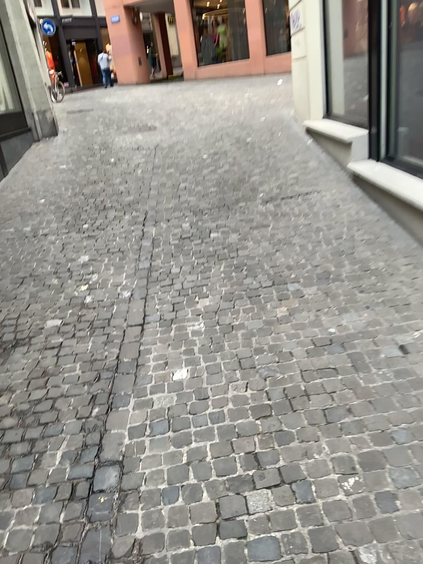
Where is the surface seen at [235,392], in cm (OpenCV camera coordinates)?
(13, 61, 244)

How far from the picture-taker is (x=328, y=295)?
3215mm

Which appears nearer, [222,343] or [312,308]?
[222,343]

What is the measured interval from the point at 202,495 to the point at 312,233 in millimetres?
2767

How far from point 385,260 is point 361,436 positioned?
1.75m

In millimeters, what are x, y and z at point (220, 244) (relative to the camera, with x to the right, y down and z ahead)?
(90, -288, 4297)

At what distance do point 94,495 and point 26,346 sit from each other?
153 cm

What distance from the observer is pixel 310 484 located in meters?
1.85

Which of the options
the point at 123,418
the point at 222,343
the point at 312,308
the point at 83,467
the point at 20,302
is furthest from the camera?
the point at 20,302

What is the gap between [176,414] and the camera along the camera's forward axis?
7.71ft

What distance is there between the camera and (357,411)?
2178 millimetres

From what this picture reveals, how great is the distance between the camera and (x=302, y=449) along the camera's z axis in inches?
80.6

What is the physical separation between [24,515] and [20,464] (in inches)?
12.2

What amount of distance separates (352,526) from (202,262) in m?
2.60

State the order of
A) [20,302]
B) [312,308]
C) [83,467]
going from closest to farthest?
[83,467]
[312,308]
[20,302]

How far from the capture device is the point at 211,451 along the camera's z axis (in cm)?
209

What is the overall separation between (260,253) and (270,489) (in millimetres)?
2410

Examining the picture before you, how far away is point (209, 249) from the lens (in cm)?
423

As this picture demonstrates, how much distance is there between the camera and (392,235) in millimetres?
3703

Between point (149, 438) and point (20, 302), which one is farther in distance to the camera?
point (20, 302)

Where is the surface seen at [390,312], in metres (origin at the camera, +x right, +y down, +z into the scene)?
(1.10, 0.23, 2.87)

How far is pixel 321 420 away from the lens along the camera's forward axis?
2178mm

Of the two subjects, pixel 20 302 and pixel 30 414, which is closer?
pixel 30 414
